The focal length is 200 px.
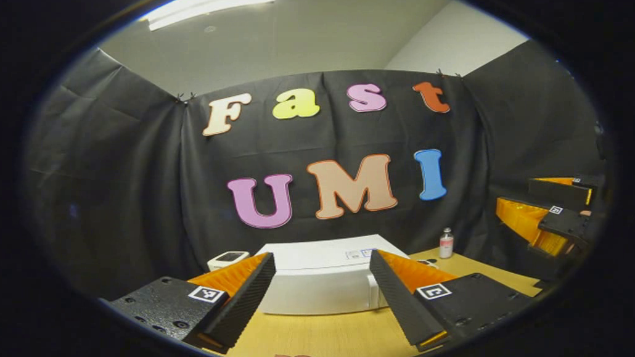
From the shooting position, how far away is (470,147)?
0.789 meters

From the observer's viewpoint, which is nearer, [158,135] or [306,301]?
[306,301]

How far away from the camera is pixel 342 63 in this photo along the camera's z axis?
1.778 m

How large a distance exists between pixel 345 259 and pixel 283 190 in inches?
17.58

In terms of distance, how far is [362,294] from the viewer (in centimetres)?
38.7

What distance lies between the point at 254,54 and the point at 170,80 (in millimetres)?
1083

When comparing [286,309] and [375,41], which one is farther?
[375,41]

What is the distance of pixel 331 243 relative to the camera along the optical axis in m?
0.659

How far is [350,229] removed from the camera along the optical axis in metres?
0.811

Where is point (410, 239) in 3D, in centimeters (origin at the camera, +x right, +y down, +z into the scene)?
(44.2, 33.1, 82.4)

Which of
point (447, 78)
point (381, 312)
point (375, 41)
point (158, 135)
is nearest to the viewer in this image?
point (381, 312)

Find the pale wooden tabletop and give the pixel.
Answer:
(323, 338)

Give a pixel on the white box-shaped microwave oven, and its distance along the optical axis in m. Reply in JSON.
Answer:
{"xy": [323, 277], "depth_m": 0.390}

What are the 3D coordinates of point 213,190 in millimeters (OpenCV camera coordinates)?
(-483, 62, 825)

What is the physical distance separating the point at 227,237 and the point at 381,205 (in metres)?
0.721

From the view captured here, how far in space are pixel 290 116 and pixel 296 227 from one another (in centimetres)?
55.3

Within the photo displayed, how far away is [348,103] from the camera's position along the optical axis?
33.59 inches

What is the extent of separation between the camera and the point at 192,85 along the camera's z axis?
1.754m

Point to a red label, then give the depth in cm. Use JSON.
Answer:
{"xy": [446, 243], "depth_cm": 62.6}

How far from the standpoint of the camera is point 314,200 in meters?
0.814
